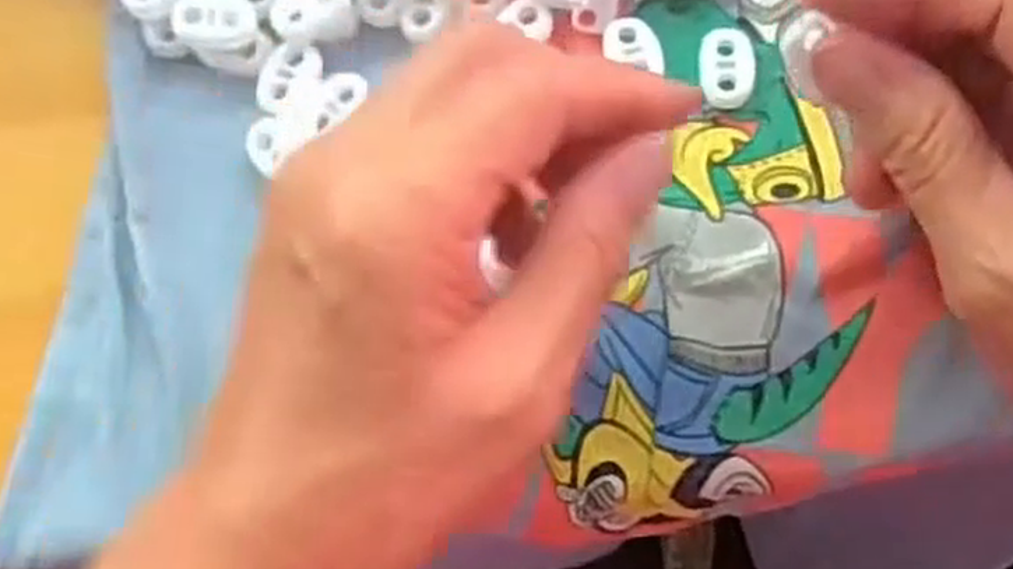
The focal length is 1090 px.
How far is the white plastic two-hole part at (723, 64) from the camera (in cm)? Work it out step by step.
Endpoints: (727, 27), (727, 110)
Physical size ≈ 2.3 cm
Size in pixels = 110 − 27 = 83 px
Distance from the camera = focal length × physical size / size in pixels = 1090 × 2.3 / 83 = 30.2 cm
